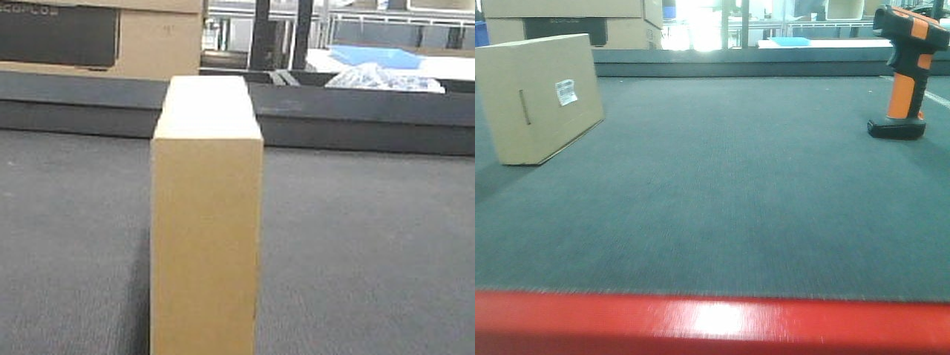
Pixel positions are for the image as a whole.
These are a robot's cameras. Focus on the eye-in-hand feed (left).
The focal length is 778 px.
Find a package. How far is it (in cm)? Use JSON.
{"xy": [206, 242], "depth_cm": 39.2}
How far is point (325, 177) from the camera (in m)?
0.915
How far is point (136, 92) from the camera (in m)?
1.033
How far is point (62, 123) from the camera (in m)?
1.050
